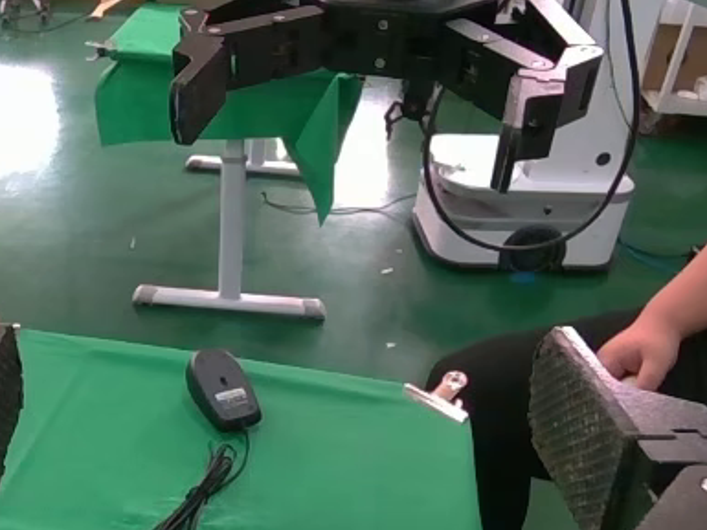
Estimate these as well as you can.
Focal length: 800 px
distance camera the small black oval mouse near (221,389)
(Unit: feet) -> 2.7 ft
What's the depth to the spot at (8,270) in feet? -> 8.3 ft
Would you say the spot at (612,265) or the spot at (101,384) is farther from the camera? -> the spot at (612,265)
Roughly how much farther back than the spot at (217,299) is the spot at (537,266) in feet? -> 1.4 ft
What is the depth value of the spot at (454,184) in feet? -> 8.8 ft
Estimate the real-world distance between the spot at (101,384) and the small black oval mouse near (221,389). (Unit: feet) -> 0.5 ft
How far does the camera sit from the spot at (471,287) in feet? -> 9.0 ft
